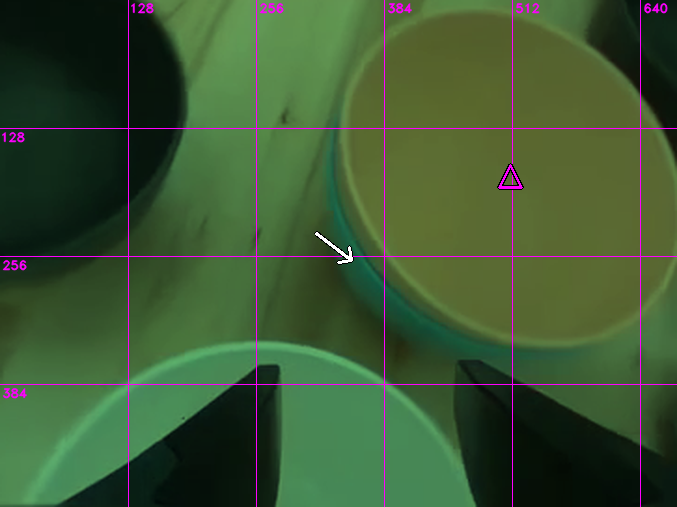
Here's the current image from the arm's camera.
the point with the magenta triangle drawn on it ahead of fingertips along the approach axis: 206 mm.
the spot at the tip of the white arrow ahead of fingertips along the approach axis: 127 mm.
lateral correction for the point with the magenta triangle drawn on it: Right.
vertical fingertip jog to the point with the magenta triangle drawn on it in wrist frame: Up by 3 mm.
